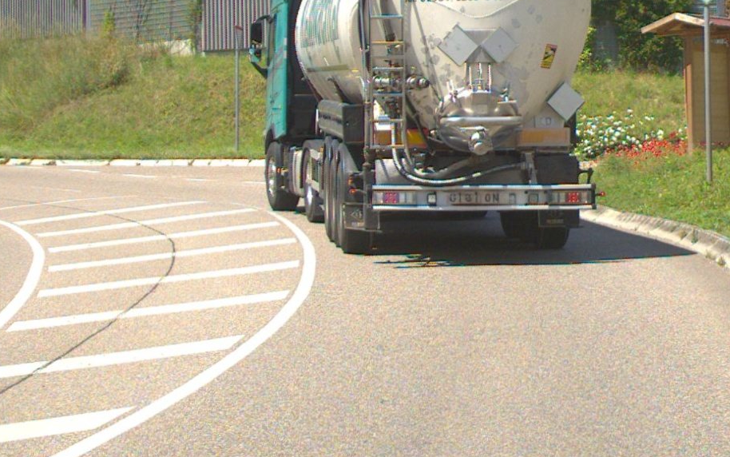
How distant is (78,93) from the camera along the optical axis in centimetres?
7641

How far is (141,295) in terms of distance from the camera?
24.6 m

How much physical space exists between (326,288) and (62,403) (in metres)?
9.81

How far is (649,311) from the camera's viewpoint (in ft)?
72.8

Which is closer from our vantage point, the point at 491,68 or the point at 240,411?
the point at 240,411

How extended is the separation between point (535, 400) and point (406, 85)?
1213cm

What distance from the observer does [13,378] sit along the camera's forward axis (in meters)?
16.9

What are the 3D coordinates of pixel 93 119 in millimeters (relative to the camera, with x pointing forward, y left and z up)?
(74908, 7395, 2951)

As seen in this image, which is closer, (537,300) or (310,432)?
(310,432)

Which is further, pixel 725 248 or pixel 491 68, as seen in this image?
pixel 725 248

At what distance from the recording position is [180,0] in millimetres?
78921

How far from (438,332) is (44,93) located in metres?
57.6

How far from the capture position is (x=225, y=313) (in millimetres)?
22166

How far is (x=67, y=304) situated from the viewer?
77.4 feet

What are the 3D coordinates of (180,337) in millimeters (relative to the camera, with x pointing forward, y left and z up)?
(19813, 1325, -781)

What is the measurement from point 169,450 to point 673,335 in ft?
23.9

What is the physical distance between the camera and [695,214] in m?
34.1

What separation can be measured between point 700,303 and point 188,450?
10567 millimetres

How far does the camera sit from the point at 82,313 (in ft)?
74.2

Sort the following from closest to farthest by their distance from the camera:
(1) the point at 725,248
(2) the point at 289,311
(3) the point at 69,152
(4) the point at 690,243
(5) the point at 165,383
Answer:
(5) the point at 165,383, (2) the point at 289,311, (1) the point at 725,248, (4) the point at 690,243, (3) the point at 69,152

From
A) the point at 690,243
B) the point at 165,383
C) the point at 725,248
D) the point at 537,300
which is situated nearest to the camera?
the point at 165,383

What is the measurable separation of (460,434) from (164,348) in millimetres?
5444

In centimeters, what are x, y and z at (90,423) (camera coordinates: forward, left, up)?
(1431, 142, -100)
